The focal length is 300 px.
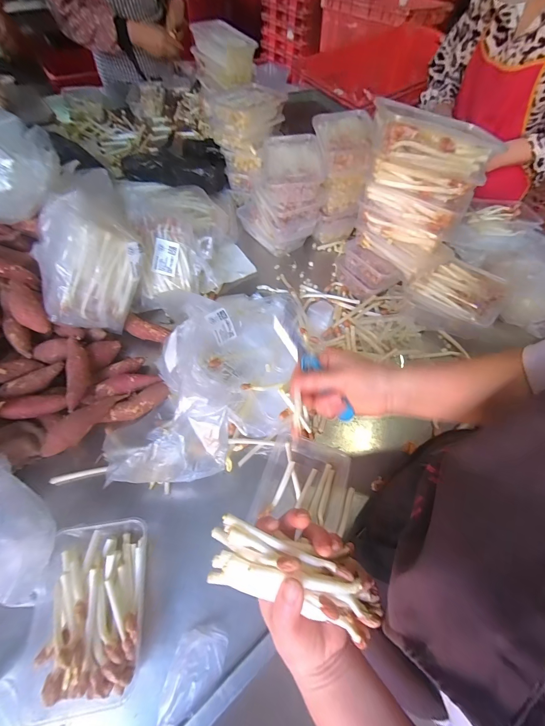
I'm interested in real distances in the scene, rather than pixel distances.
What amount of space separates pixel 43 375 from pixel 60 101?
1.188 m

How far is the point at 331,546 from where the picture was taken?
261 mm

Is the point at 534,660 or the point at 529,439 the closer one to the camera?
the point at 534,660

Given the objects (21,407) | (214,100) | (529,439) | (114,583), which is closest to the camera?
(529,439)

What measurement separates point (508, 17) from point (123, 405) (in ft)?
3.774

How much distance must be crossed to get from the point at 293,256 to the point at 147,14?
1205 mm

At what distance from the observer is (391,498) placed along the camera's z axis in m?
0.365

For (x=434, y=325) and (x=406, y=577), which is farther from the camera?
(x=434, y=325)

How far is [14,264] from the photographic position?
1.662 feet

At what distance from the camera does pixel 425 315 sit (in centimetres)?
58.4

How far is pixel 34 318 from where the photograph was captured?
476 millimetres

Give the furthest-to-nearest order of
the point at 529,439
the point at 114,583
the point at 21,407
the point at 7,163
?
the point at 7,163
the point at 21,407
the point at 114,583
the point at 529,439

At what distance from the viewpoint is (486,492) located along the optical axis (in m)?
0.201

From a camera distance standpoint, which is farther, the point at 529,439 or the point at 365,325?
the point at 365,325

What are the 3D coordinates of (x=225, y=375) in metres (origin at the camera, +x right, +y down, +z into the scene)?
(-0.079, 0.021, 0.509)

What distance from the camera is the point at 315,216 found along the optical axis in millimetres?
619

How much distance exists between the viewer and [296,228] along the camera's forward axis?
0.633m

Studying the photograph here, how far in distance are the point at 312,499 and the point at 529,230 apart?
87.6cm

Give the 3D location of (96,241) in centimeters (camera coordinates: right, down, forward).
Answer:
(-26.2, -18.1, 44.8)

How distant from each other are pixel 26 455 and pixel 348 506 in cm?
46.5

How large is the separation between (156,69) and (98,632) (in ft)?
5.572

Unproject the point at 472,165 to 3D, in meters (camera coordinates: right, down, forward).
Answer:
(0.267, -0.264, 0.400)

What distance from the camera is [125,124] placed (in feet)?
3.222
